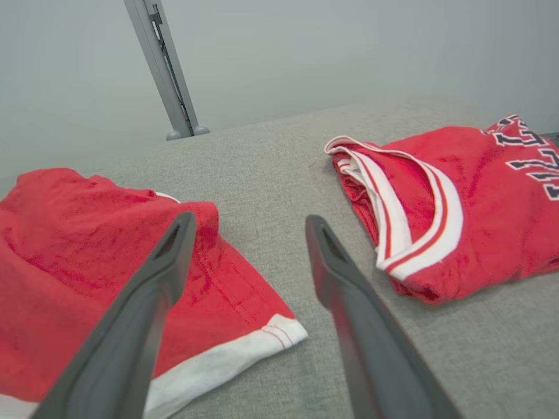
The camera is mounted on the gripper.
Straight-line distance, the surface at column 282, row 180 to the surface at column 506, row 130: 0.205 m.
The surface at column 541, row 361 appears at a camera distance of 0.158 m.
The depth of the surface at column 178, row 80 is 0.601 m.
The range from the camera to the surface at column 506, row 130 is 0.264 m.
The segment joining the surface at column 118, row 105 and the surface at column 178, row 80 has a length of 0.154 m.
